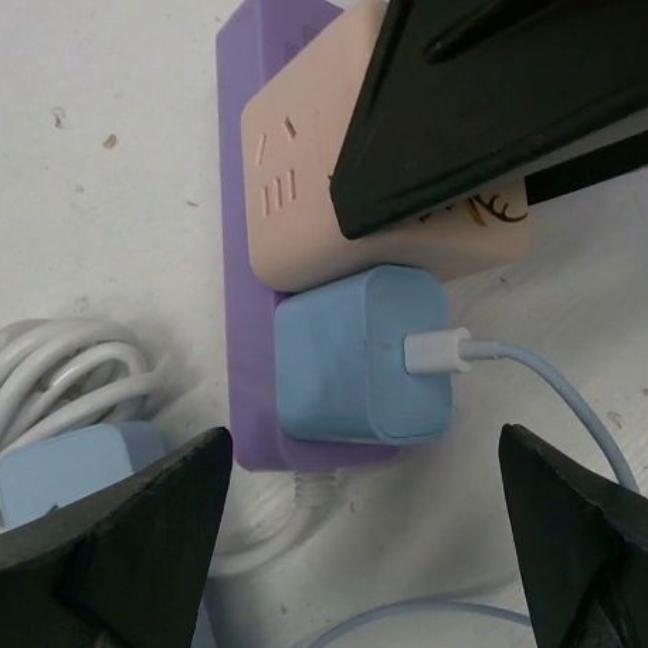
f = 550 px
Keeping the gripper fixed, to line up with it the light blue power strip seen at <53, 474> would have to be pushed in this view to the right.
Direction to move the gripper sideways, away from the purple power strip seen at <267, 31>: right.
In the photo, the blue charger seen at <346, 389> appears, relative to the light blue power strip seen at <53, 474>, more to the right.
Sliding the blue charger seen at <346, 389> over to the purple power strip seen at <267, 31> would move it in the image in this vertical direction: up.
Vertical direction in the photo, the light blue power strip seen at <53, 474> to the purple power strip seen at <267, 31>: up.
